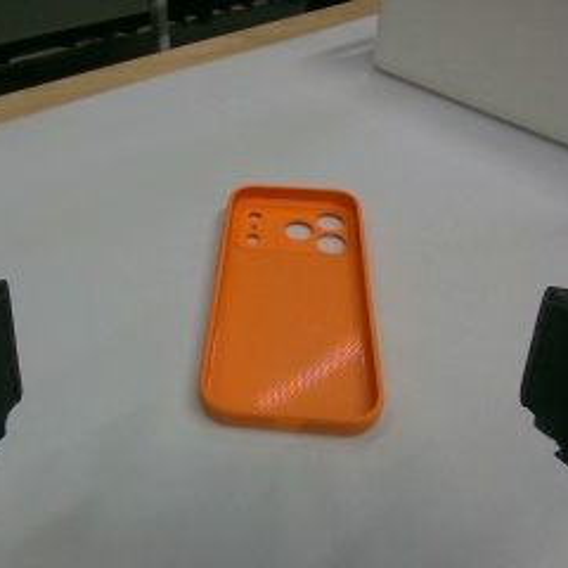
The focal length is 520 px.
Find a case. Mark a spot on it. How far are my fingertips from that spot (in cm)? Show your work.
Where the fingertips would meet: at (266, 318), depth ≈ 11.4 cm
Case: at (294, 313), depth ≈ 24.8 cm
Ahead = object depth − fingertip depth = 24.8 − 11.4 = 13.4 cm
Right of the fingertips ≈ 2.5 cm
Down from the fingertips ≈ 0.6 cm
Straight-line distance = √(ahead² + right² + down²) = √(13.4² + 2.5² + 0.6²) = 13.6 cm
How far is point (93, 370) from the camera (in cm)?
22.9
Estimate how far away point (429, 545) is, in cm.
17.6
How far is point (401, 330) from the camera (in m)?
0.243
